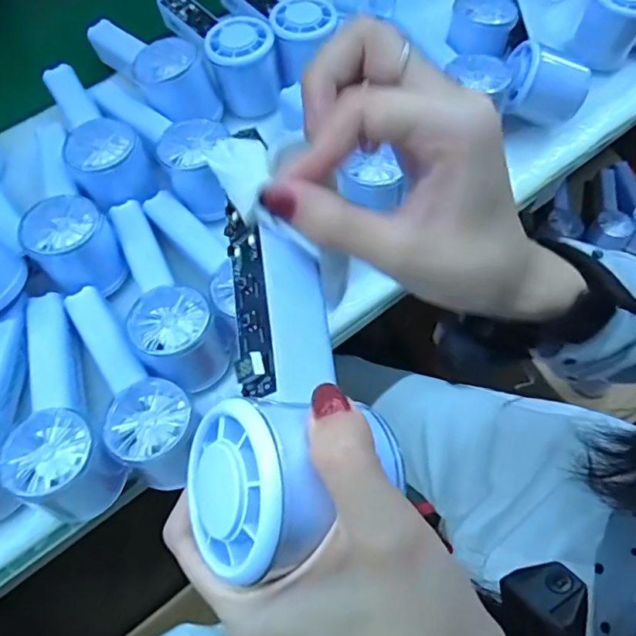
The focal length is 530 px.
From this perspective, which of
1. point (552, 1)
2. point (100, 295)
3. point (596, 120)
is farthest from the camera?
point (552, 1)

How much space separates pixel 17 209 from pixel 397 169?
0.332 m

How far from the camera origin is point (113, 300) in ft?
1.329

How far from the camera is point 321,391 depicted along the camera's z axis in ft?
0.563

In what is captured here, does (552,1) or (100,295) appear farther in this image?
(552,1)

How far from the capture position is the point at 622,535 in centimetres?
35.0

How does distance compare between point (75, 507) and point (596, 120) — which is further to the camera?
point (596, 120)

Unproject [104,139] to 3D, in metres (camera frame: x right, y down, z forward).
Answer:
(-0.161, -0.134, 0.408)

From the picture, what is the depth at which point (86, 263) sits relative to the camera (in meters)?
0.376

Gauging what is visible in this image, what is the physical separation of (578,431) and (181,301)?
309mm

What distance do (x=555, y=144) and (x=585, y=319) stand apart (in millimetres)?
302

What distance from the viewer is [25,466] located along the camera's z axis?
1.010 feet

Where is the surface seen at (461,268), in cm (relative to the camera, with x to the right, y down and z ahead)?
(5.6, -1.9, 20.4)

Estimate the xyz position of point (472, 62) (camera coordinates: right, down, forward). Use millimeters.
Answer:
(128, -211, 441)

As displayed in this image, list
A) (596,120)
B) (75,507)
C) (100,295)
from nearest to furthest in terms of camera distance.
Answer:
(75,507) → (100,295) → (596,120)

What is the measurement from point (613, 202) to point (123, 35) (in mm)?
687

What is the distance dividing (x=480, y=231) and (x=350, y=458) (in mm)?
105

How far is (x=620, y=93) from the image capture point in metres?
0.508

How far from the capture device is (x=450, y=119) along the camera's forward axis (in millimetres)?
183

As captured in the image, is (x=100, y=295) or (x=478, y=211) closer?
(x=478, y=211)

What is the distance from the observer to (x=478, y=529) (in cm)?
45.7

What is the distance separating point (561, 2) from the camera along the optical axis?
0.553 m

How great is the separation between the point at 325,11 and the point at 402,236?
344 millimetres
